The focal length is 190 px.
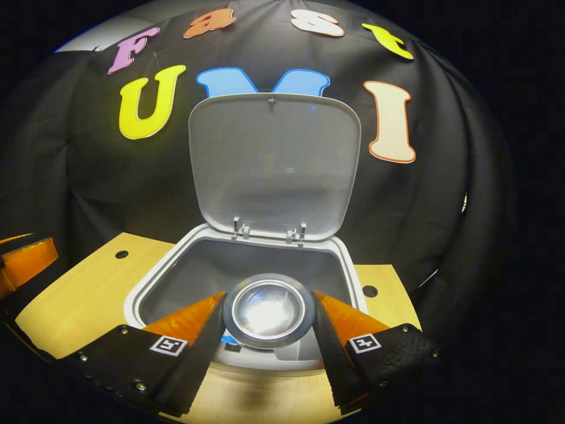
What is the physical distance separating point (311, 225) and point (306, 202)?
51 mm

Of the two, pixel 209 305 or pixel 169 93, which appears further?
pixel 169 93

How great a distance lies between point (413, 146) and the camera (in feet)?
1.40

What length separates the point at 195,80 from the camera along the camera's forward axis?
35.4cm

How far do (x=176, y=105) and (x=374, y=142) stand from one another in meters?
0.55

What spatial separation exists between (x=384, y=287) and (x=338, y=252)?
0.908 ft

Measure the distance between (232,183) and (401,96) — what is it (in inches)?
21.50

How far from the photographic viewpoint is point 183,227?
24.54 inches

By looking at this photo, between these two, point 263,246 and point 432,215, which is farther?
point 432,215

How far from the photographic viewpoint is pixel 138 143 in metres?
0.46

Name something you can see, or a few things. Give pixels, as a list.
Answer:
- white desktop bin (162, 277)
- blue pop can (267, 310)

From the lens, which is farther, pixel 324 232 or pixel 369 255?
pixel 369 255

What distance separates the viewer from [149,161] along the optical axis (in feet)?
1.64

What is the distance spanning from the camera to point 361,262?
0.59 m

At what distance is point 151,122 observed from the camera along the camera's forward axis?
399mm

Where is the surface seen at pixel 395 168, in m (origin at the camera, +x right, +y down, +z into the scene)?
(0.324, -0.140, 0.457)

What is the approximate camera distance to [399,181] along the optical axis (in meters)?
0.47

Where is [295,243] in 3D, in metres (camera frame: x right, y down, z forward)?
(0.024, 0.063, 0.328)
